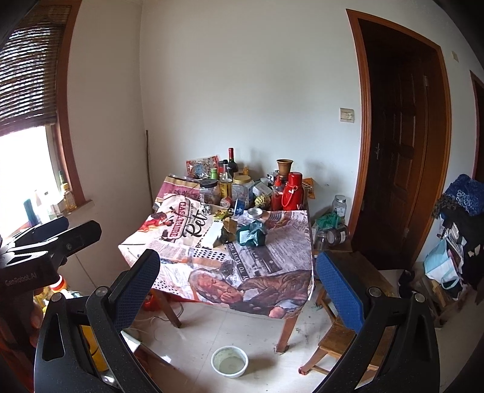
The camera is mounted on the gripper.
Q: Which is nearer in depth, the newspaper-print cloth at pixel [269, 280] or the red flask at pixel [293, 194]? Tell me briefly.
A: The newspaper-print cloth is closest.
Q: Give the true size of the red flask at pixel [293, 194] along its longest axis. Tell me briefly.
A: 0.175 meters end to end.
